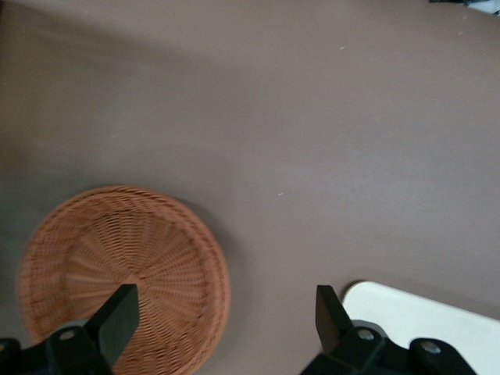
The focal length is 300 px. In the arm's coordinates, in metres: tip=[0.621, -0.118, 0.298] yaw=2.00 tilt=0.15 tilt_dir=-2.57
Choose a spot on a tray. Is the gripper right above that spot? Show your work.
Tray: at (426, 312)
Spot straight below the gripper: (247, 222)
Offset right in the picture ≈ 0.270 m
Offset up in the picture ≈ -0.141 m
Picture right, in the arm's axes = (cos(yaw), sin(yaw)) = (cos(2.00), sin(2.00)) = (-0.416, 0.909)
Picture up, in the arm's axes = (-sin(yaw), cos(yaw)) = (-0.909, -0.416)
Move = offset right · picture right + offset up · picture up = 0.270 · (-0.416, 0.909) + (-0.141) · (-0.909, -0.416) = (0.016, 0.304) m
Target = tip + move = (0.621, -0.118) + (0.016, 0.304) = (0.637, 0.186) m
Length of the move = √(0.016² + 0.304²) = 0.304 m
Lined up (within 0.02 m)? 0.304 ≥ 0.02, so no
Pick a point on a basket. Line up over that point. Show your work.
Basket: at (118, 250)
Spot straight below the gripper: (247, 222)
Offset right in the picture ≈ -0.192 m
Offset up in the picture ≈ -0.037 m
Picture right, in the arm's axes = (cos(yaw), sin(yaw)) = (cos(2.00), sin(2.00)) = (-0.416, 0.909)
Picture up, in the arm's axes = (-sin(yaw), cos(yaw)) = (-0.909, -0.416)
Move = offset right · picture right + offset up · picture up = -0.192 · (-0.416, 0.909) + (-0.037) · (-0.909, -0.416) = (0.114, -0.159) m
Target = tip + move = (0.621, -0.118) + (0.114, -0.159) = (0.735, -0.277) m
Length of the move = √(0.114² + (-0.159)²) = 0.196 m
Lined up already (within 0.02 m)? 0.196 ≥ 0.02, so no
